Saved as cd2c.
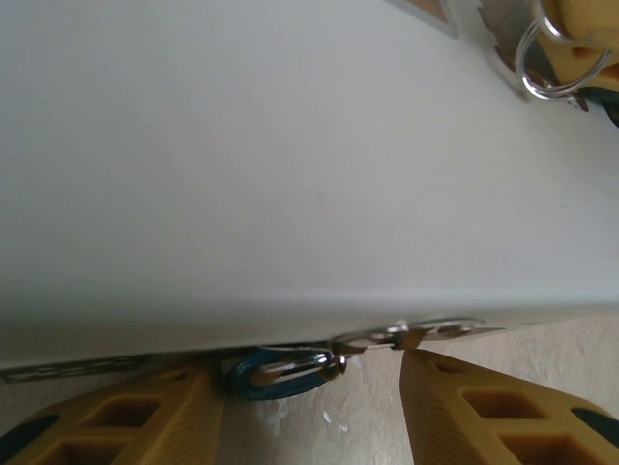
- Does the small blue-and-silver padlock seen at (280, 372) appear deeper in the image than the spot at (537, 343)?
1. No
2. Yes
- 1.
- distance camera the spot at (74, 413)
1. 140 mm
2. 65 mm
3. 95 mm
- 2.
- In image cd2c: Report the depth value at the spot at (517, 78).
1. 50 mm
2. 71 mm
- 2.
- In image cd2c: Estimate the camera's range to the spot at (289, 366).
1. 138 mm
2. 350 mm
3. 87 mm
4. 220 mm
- 3.
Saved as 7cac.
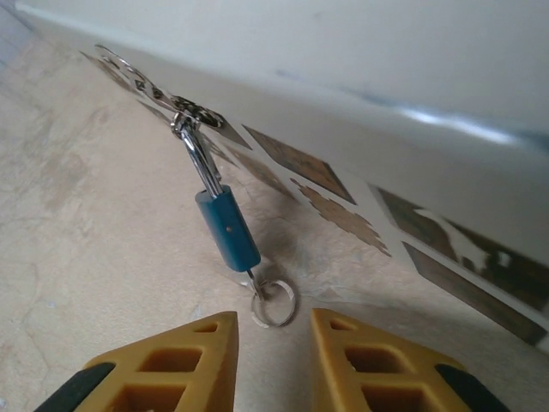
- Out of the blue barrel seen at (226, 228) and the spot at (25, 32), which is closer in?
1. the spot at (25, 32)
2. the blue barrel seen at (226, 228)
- 2.
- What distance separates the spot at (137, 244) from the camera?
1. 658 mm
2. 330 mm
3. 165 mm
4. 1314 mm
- 3.
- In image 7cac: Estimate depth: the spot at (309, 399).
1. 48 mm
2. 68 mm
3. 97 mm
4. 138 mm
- 3.
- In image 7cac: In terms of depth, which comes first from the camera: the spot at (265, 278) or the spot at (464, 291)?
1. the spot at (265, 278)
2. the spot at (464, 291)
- 2.
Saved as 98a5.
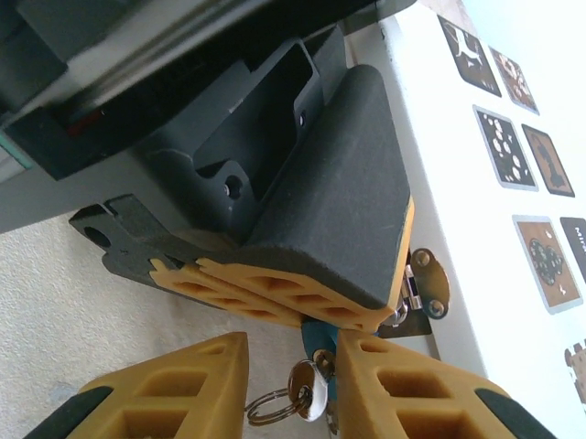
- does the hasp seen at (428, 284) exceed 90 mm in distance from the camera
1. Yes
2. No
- 1.
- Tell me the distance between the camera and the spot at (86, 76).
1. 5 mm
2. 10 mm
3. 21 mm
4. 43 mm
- 4.
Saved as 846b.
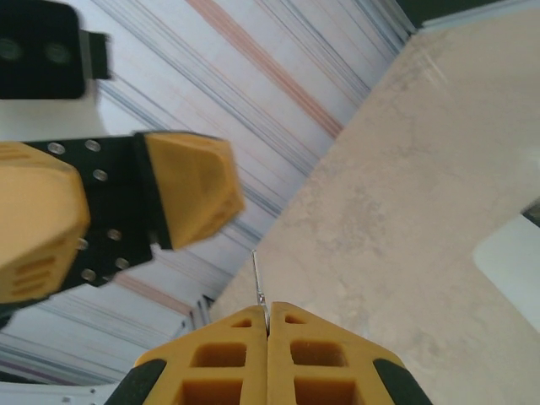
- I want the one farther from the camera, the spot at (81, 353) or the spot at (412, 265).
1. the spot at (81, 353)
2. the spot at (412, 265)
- 1.
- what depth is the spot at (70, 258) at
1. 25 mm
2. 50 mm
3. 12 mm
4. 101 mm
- 4.
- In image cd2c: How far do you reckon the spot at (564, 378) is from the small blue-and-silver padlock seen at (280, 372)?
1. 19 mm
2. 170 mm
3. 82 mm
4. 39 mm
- 2.
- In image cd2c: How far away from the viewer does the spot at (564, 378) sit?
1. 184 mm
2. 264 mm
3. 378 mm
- 1.
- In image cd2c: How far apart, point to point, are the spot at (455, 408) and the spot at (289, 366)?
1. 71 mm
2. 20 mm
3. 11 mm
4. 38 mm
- 4.
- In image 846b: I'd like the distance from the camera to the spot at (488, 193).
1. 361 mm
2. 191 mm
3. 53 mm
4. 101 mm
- 1.
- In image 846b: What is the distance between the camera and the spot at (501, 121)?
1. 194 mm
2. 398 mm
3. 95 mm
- 2.
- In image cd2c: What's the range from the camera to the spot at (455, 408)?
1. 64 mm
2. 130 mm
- 1.
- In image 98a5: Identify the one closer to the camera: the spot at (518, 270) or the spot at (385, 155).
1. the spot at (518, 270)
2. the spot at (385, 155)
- 2.
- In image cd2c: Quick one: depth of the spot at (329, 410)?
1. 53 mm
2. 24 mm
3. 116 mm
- 3.
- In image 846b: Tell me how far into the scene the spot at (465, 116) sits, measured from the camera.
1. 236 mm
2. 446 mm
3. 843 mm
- 2.
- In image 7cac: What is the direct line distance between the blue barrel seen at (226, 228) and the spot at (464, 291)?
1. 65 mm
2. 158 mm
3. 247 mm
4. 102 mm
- 1.
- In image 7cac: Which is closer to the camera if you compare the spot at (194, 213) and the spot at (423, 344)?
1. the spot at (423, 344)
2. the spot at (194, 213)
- 1.
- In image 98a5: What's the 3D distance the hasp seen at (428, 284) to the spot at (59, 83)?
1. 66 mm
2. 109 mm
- 2.
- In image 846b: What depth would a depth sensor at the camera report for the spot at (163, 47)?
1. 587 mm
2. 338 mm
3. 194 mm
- 1.
